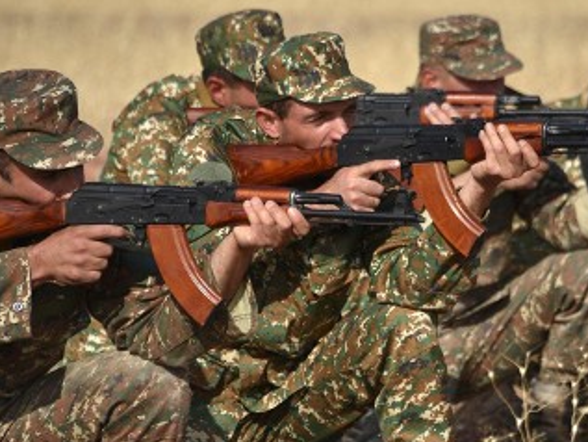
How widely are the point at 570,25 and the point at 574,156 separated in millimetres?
21842

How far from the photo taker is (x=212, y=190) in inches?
461

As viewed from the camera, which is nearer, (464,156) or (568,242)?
(464,156)

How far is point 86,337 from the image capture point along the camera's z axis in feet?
41.0

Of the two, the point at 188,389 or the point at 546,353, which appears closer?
the point at 188,389

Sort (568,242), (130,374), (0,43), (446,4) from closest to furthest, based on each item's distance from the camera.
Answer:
(130,374), (568,242), (0,43), (446,4)

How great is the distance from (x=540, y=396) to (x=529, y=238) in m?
0.90

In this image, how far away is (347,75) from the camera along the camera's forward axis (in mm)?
13017

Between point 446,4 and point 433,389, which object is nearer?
point 433,389

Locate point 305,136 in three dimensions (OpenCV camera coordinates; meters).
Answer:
(0.04, -0.30, 13.10)

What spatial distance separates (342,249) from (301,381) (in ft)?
1.66

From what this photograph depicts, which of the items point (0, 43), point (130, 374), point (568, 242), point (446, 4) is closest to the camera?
point (130, 374)

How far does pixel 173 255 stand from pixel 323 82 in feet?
4.66

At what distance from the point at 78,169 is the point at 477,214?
164 centimetres

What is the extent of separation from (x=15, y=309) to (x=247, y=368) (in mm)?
1665

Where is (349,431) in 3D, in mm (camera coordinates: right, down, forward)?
(219, 829, 14548)

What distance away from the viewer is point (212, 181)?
40.4 ft

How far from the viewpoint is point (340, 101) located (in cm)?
1292

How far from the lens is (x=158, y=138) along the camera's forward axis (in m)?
15.9

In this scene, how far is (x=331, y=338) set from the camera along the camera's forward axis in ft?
41.5

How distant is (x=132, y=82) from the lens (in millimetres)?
30468

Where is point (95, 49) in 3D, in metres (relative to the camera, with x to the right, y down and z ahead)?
(-1.80, -1.56, 33.59)

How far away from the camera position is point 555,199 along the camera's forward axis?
15.9 m
